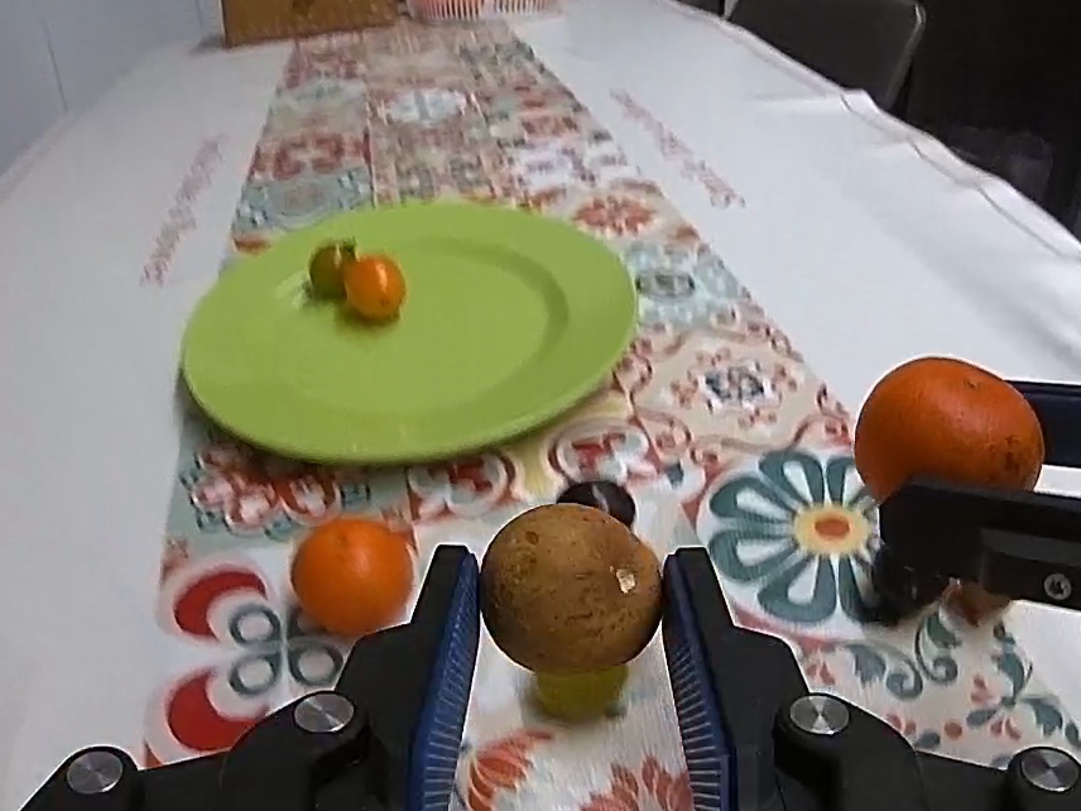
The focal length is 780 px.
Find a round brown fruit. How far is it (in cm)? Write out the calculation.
Position in the image: (568, 585)
Edge pixels: (483, 589), (661, 589)
Size in the image = 661 - 483 = 178 px
True size: about 2.6 cm
Depth = focal length * true size / size in the image = 780 * 2.6 / 178 = 11.4 cm
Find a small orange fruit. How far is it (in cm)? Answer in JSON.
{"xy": [373, 286], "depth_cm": 35.9}
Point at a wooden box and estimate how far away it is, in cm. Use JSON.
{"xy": [306, 1], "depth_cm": 93.8}
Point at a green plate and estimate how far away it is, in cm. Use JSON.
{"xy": [501, 374], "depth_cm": 33.8}
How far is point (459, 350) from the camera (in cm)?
35.3
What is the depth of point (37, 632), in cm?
22.3
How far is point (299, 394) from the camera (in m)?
0.323
